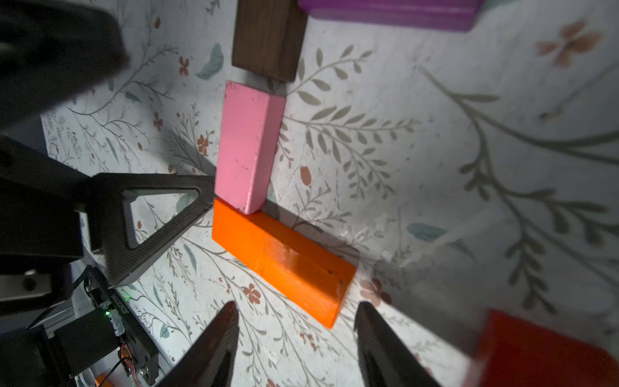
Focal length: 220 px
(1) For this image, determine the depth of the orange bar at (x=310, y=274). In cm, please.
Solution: 10.5 centimeters
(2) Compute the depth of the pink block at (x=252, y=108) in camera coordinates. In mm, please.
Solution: 103 millimeters
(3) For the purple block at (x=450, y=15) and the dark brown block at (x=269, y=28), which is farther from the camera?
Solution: The dark brown block
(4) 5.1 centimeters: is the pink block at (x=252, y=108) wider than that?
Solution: No
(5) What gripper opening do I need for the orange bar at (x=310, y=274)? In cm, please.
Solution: 3.1 centimeters
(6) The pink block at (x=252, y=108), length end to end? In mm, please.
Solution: 60 millimeters
